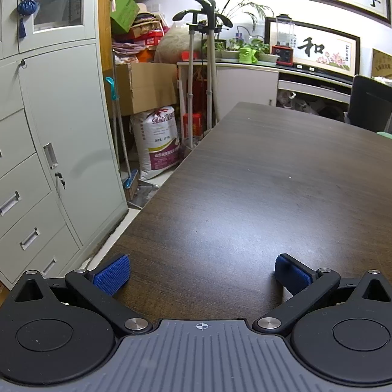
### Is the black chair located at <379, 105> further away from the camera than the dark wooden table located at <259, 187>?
yes

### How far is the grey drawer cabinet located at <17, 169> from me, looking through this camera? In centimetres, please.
Approximately 61.9 centimetres.

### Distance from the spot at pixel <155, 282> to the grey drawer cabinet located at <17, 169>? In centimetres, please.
Straight line: 79.8 centimetres.

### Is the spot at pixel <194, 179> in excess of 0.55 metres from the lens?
no

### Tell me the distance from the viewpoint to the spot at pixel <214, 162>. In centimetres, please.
It's about 27.6 centimetres away.

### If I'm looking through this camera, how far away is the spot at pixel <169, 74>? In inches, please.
58.3 inches from the camera.

